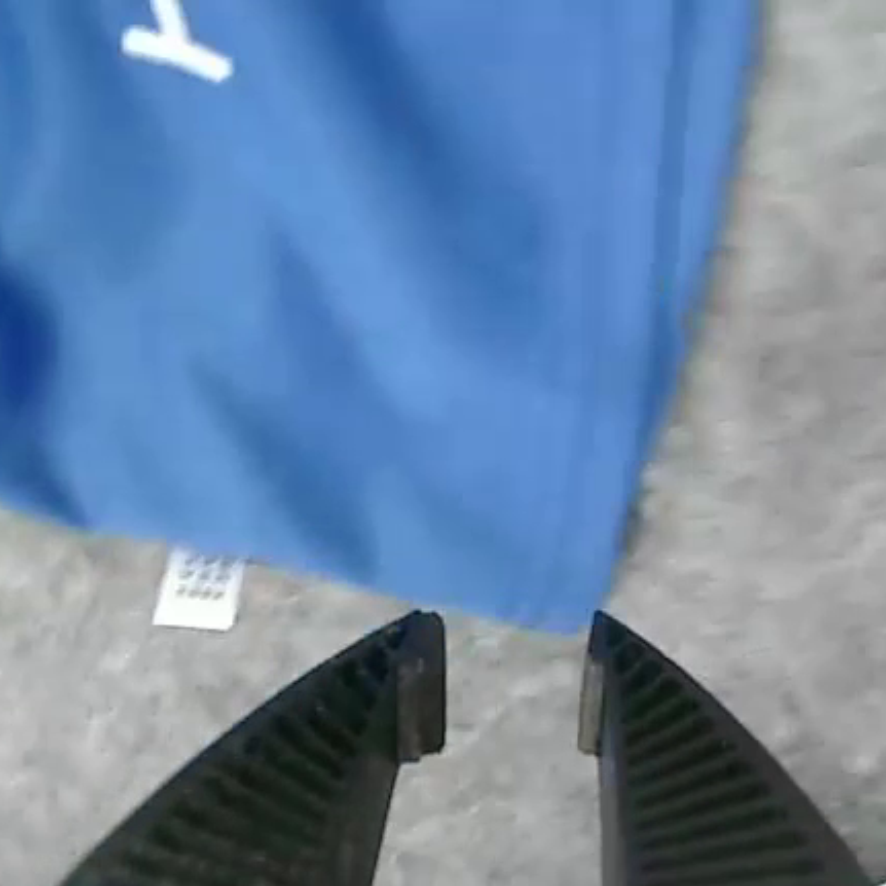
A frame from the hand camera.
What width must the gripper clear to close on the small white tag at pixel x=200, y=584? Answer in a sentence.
A gripper closing on the small white tag at pixel x=200, y=584 needs an opening of about 1.7 cm.
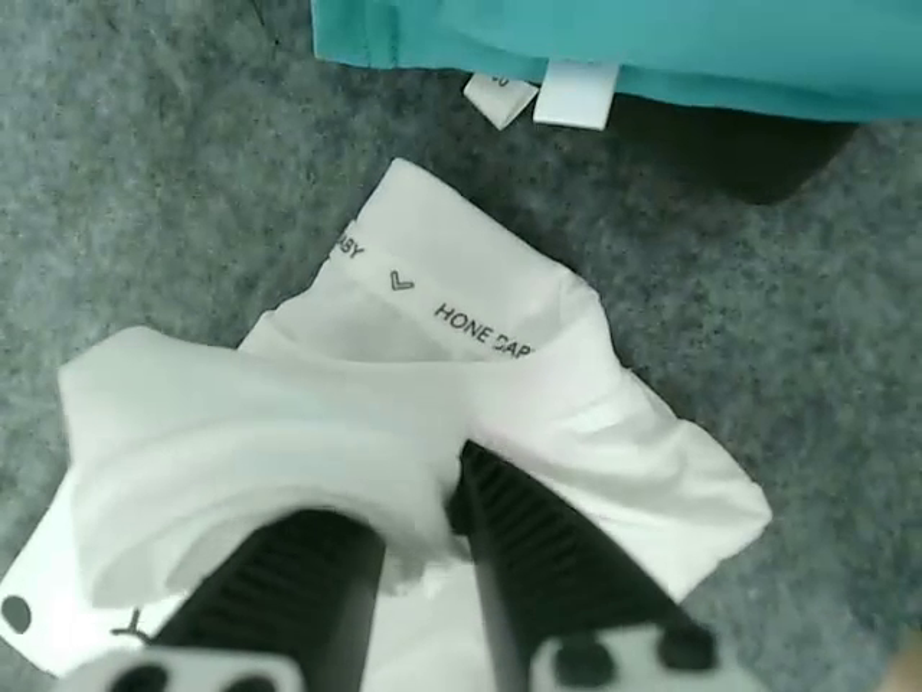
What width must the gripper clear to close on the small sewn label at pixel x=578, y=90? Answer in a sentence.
A gripper closing on the small sewn label at pixel x=578, y=90 needs an opening of about 1.3 cm.
